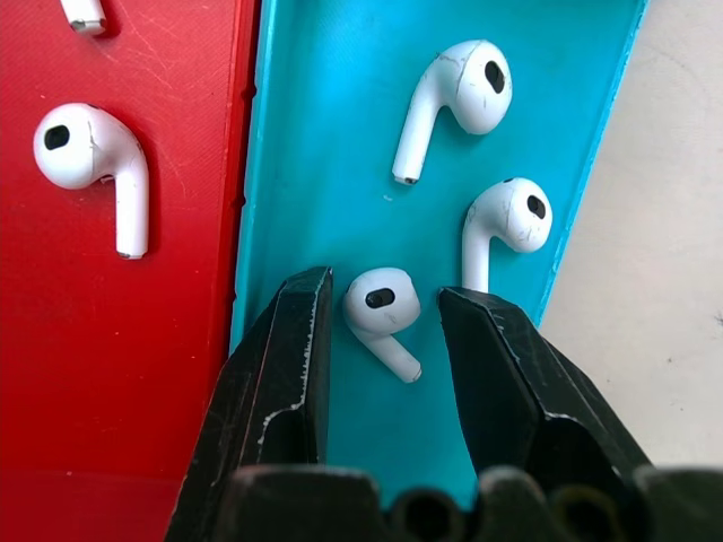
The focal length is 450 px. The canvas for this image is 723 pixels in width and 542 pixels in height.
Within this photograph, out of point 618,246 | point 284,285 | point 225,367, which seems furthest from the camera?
point 618,246

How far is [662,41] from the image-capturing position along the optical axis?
98mm

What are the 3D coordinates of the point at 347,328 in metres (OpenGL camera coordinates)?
(-0.002, -0.014, -0.104)

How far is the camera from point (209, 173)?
0.305ft

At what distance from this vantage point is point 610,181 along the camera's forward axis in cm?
10.6

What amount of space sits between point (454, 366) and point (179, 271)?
0.203 feet

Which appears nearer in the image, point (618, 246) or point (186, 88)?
point (186, 88)

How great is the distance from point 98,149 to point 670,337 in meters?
0.147

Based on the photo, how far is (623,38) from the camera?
97mm

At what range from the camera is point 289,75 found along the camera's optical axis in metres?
0.087

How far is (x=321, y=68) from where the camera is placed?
0.298 ft

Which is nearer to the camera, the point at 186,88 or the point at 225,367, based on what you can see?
the point at 225,367

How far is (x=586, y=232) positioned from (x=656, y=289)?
29 mm

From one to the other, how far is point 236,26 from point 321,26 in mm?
17

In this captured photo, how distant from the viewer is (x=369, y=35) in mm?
91

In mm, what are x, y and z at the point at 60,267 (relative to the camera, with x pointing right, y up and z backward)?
(-63, 0, -95)

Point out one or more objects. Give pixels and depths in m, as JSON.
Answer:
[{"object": "blue floor", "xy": [306, 148], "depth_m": 0.093}]

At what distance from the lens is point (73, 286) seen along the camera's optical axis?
0.096 m
